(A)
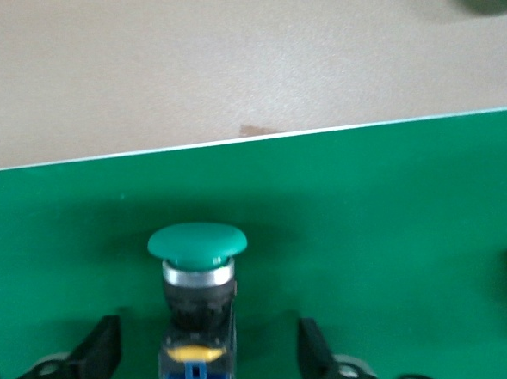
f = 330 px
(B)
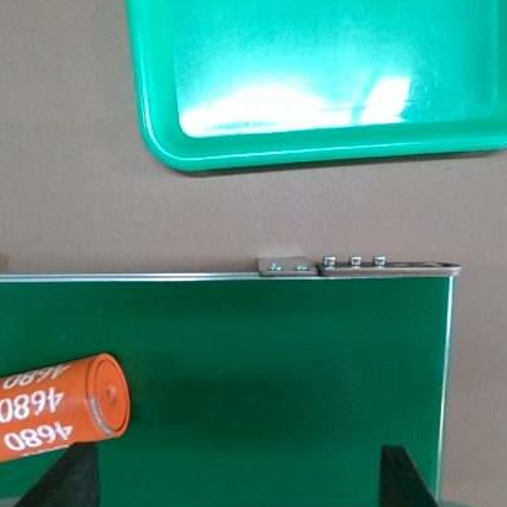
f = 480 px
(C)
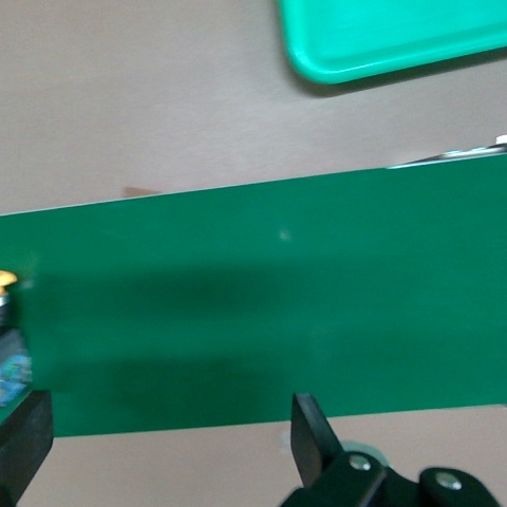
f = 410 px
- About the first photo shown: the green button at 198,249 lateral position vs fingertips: Left 3 mm.
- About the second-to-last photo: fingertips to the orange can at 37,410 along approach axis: 84 mm.
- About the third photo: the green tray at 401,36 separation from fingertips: 288 mm.
